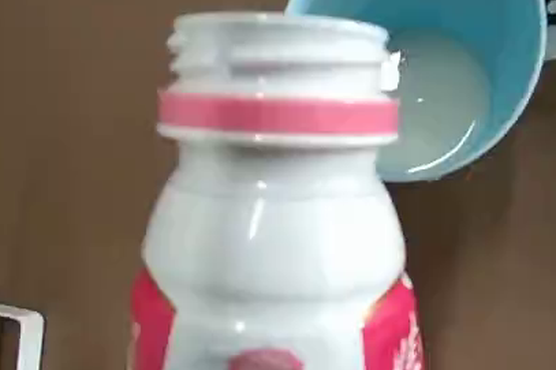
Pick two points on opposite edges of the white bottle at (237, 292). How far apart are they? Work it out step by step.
Real span ≈ 4.5 cm
Endpoints: (135, 292), (413, 292)
Span in pixels = 413 - 135 = 278 px
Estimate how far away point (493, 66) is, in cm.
18.9
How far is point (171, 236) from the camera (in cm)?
8.1
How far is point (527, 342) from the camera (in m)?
0.226
